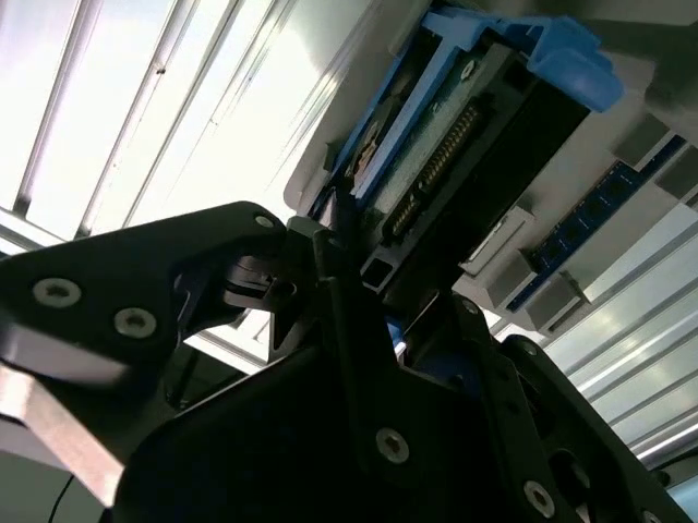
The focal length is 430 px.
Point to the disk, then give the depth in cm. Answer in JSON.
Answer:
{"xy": [458, 143], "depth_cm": 10.8}

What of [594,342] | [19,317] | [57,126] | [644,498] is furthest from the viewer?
[594,342]

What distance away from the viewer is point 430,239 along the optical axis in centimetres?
11.8

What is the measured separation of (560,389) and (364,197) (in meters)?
0.088

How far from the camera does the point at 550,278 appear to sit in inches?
10.37

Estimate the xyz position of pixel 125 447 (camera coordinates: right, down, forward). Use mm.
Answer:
(-32, 27, 62)

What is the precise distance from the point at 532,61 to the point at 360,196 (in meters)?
0.080

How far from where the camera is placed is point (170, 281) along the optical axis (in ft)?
0.267

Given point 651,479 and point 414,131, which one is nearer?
point 651,479

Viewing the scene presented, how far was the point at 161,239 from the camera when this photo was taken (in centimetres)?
9.0

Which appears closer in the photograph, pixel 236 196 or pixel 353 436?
pixel 353 436

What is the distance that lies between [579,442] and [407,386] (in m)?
0.046

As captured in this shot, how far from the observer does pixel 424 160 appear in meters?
0.119

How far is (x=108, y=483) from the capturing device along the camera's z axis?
6.0 cm

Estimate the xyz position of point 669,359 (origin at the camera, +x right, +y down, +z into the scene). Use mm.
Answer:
(251, 79, 333)

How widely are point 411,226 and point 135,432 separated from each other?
82 millimetres

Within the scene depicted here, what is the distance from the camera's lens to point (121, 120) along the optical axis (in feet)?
0.816

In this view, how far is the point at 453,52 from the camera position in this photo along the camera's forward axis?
5.07 inches
